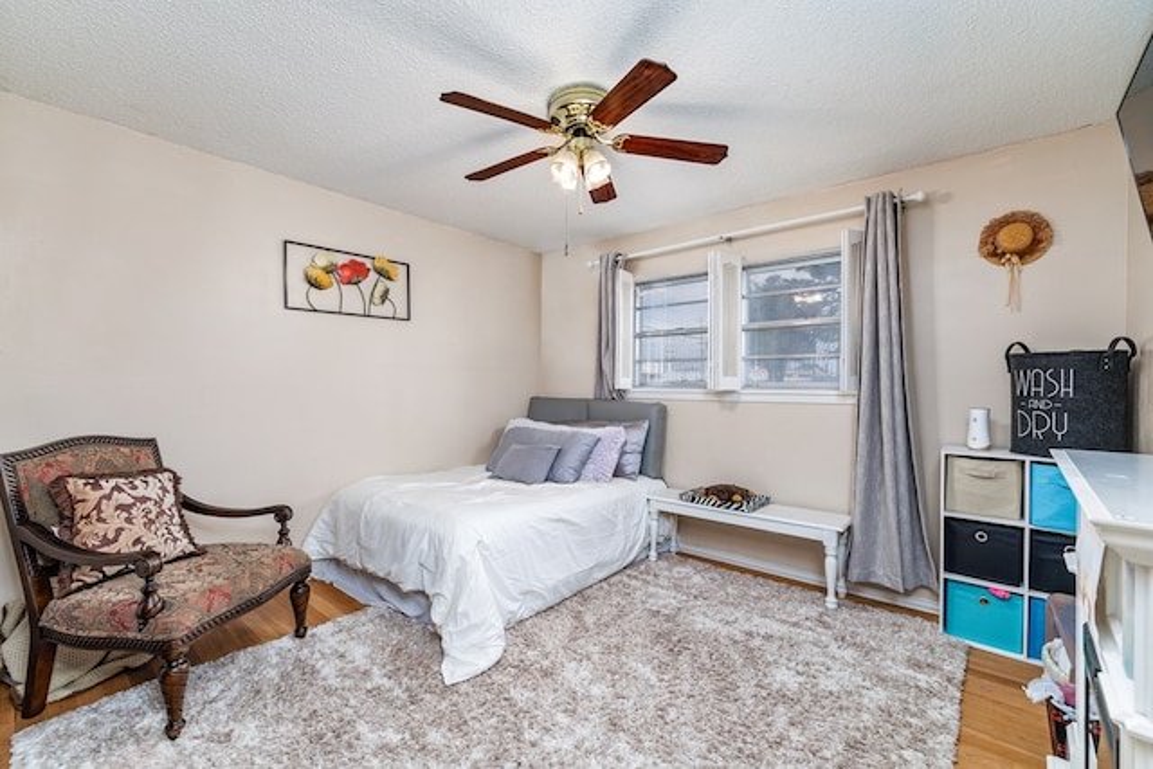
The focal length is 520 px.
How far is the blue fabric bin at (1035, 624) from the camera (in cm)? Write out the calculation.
Opposite edges: (1038, 597), (1034, 660)
True span ≈ 28.3 cm
Apparent span = √((1038 − 1034)² + (660 − 597)²) = 63 px
Depth = focal length × true span / apparent span = 520 × 28.3 / 63 = 233.6 cm
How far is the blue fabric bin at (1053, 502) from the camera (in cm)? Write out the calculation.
Opposite edges: (1052, 463), (1052, 530)
True span ≈ 29.9 cm
Apparent span = 530 − 463 = 67 px
Depth = focal length × true span / apparent span = 520 × 29.9 / 67 = 232.1 cm
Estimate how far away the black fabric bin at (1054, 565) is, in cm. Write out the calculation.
Opposite edges: (1051, 532), (1051, 593)
True span ≈ 27.1 cm
Apparent span = 593 − 532 = 61 px
Depth = focal length × true span / apparent span = 520 × 27.1 / 61 = 231.0 cm
